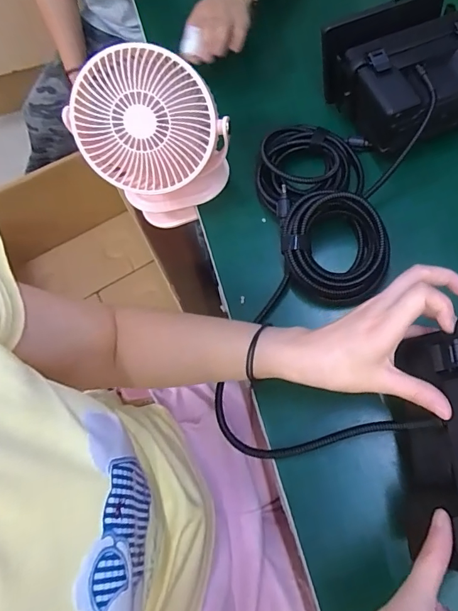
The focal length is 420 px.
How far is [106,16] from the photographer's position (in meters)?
0.935

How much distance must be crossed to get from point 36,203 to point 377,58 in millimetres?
1085

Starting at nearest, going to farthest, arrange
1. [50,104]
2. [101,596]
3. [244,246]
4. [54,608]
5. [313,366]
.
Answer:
[54,608]
[101,596]
[313,366]
[244,246]
[50,104]

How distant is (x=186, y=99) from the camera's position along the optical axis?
42.2 centimetres

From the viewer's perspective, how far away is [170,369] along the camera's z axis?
0.414m

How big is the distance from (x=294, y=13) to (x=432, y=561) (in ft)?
2.302

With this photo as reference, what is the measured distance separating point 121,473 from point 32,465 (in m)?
0.062

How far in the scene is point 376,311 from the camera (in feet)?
1.036

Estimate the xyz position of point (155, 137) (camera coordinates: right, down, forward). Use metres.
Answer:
(-0.066, -0.183, 0.441)

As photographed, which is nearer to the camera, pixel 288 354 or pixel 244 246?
pixel 288 354

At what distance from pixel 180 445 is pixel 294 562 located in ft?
0.690

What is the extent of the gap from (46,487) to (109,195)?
1.131 metres

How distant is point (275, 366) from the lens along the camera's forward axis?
0.361 metres

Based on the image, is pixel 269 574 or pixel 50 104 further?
pixel 50 104

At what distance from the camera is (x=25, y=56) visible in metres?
1.424

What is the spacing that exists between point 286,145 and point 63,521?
0.415 metres

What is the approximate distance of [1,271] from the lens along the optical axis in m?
0.322

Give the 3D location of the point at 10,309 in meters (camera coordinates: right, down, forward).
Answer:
(-0.129, -0.007, 0.318)

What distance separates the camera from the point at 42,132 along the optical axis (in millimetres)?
1109

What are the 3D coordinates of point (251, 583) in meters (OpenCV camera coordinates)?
(0.045, 0.295, 0.534)

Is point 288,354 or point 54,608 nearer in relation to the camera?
point 54,608

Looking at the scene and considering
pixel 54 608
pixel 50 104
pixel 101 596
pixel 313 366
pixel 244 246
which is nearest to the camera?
pixel 54 608

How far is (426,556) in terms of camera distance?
0.283 metres
